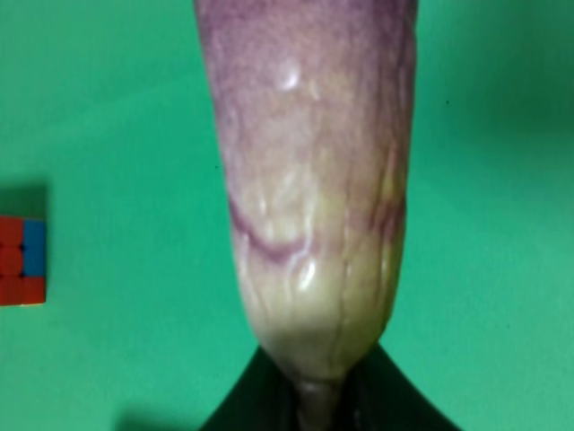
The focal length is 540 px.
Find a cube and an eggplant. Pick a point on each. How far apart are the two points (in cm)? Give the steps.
Cube: at (22, 235), depth ~ 33.6 cm
Eggplant: at (311, 76), depth ~ 7.7 cm
Offset in the image plane ~ 16.7 cm
Depth offset = 33.6 - 7.7 = 25.9 cm
Total distance = sqrt(offset in the image plane**2 + depth offset**2) = sqrt(16.7**2 + 25.9**2) = 30.8 cm
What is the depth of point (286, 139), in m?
0.079
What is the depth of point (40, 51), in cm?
36.2
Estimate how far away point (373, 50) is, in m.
0.078
